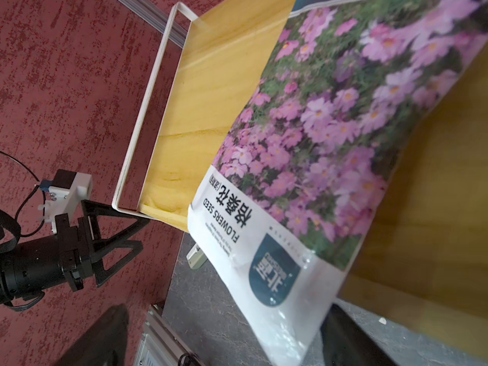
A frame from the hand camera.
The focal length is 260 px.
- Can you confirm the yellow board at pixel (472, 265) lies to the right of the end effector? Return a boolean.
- True
